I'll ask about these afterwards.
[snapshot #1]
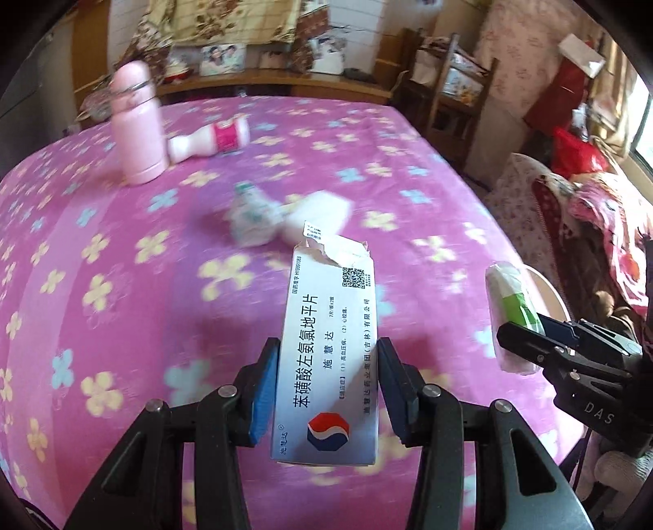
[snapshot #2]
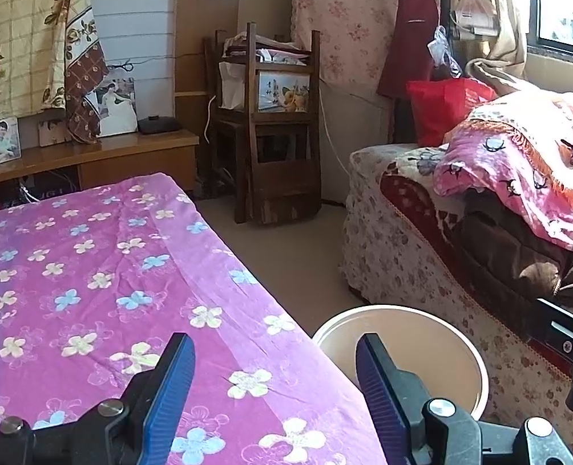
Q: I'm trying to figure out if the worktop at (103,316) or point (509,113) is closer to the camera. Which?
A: worktop at (103,316)
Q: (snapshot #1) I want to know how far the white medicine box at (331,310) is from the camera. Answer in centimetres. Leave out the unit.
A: 12.1
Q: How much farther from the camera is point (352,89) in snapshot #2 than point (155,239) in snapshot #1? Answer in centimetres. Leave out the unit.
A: 142.8
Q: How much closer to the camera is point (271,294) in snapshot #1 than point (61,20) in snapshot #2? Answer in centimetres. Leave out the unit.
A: 86.7
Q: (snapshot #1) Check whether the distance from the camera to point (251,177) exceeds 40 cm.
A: No
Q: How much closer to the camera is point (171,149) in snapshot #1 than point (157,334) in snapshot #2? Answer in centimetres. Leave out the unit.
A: 8.5
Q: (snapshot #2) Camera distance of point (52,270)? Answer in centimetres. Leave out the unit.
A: 43.1
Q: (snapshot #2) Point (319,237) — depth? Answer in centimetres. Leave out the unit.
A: 155.8
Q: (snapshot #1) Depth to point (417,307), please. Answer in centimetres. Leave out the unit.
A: 21.1
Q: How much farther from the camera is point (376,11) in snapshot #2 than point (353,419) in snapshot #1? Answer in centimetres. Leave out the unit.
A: 135.0
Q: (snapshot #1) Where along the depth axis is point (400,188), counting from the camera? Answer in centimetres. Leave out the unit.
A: 32.5
